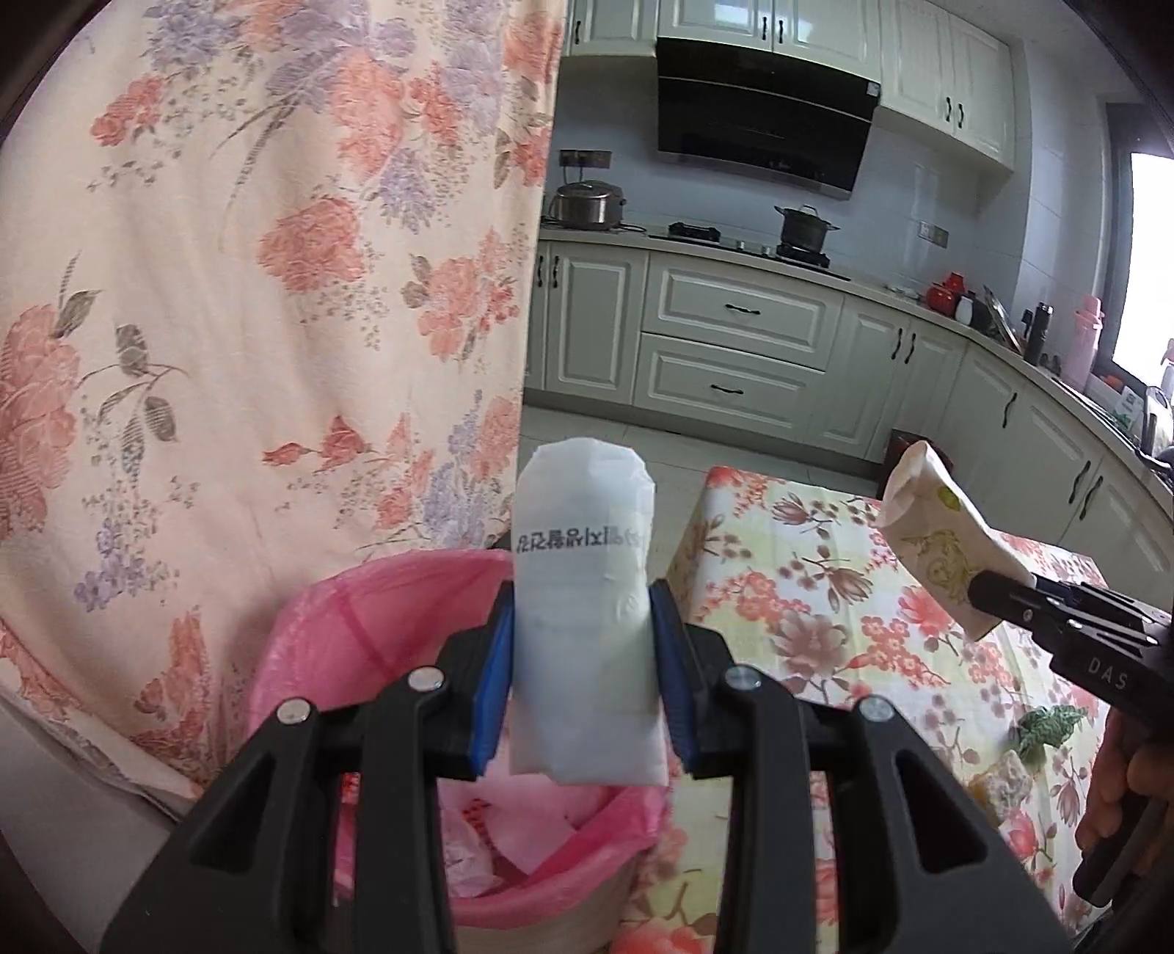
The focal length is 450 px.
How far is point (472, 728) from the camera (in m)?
0.070
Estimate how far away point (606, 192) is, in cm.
154.1
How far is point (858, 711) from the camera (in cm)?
6.5
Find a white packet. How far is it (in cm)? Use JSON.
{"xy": [585, 723], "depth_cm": 9.6}
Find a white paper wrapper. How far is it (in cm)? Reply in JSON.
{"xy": [931, 525], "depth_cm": 16.5}
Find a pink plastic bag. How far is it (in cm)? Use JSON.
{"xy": [376, 621], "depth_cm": 29.6}
